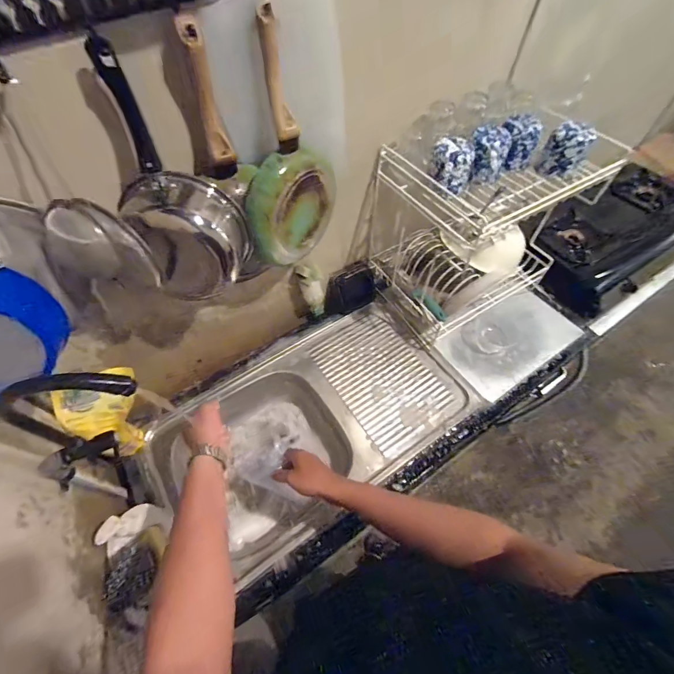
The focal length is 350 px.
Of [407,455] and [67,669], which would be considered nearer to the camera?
[67,669]

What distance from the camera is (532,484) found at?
1603mm

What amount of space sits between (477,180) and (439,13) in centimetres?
34.0

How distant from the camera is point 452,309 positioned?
982mm

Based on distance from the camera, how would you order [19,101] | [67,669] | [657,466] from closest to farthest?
[19,101] → [67,669] → [657,466]

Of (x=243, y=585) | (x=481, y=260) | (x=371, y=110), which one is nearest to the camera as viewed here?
(x=243, y=585)

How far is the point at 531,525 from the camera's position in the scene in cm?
158.5

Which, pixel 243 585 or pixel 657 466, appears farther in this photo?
pixel 657 466

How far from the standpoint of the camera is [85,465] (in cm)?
73.3

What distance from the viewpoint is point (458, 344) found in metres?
0.970

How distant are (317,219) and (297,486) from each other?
0.490 m

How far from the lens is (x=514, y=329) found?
0.951 m

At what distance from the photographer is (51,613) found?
458 mm

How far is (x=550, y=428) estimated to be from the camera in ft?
5.462

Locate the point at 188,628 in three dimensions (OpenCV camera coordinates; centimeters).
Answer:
(-15.8, 30.7, 37.1)

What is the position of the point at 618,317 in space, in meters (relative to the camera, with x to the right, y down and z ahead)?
(1.028, -0.075, 1.298)

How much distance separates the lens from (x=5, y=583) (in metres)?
0.403

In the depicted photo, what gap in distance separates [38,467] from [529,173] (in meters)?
1.109

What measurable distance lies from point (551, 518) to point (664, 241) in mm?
1191

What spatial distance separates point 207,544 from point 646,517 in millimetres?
1935

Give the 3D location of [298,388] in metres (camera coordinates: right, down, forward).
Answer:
(-0.103, 0.133, 0.918)

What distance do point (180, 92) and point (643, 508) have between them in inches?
85.49

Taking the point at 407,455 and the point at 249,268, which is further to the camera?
the point at 407,455
